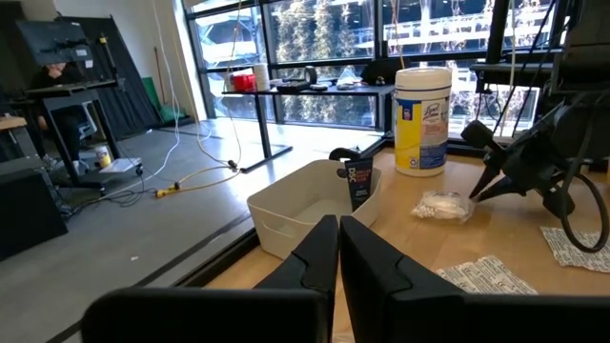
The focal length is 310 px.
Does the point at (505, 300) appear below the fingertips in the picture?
Yes
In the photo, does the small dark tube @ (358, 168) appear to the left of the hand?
No
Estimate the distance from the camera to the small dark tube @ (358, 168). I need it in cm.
48.9
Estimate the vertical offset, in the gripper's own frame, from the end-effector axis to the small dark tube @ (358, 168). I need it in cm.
down by 10.2
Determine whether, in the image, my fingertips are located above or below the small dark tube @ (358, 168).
Below
